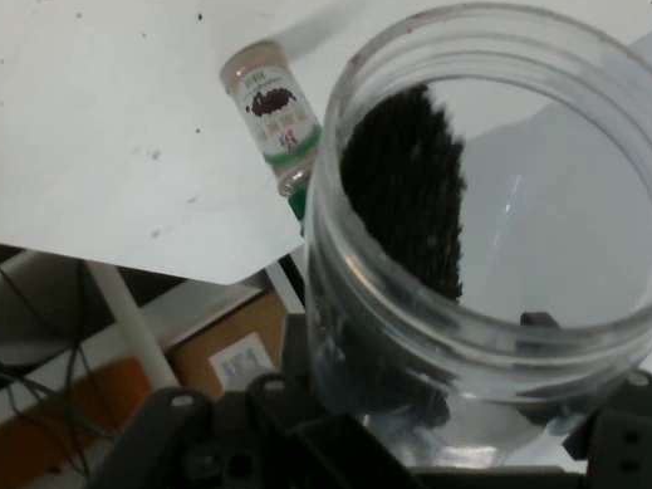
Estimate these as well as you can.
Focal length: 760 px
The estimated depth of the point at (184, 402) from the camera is 0.136m.
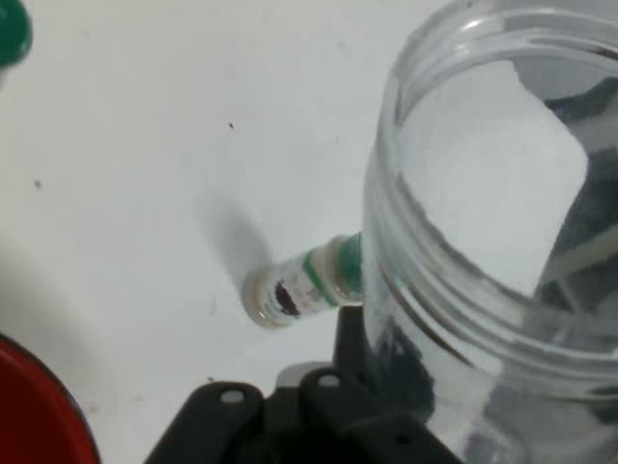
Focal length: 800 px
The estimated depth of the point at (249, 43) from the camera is 0.548m.
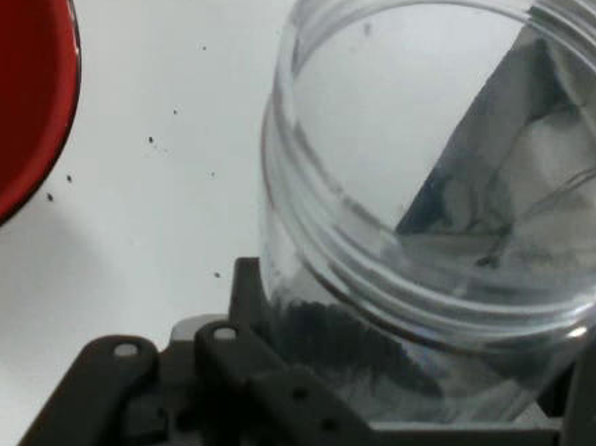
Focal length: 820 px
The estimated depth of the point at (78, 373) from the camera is 0.132m.
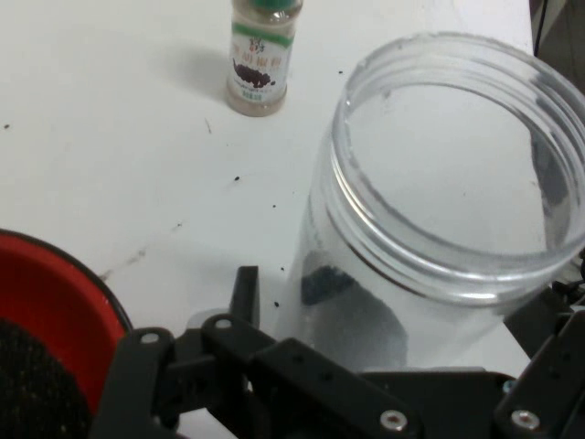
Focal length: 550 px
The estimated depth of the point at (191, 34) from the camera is 0.375m.
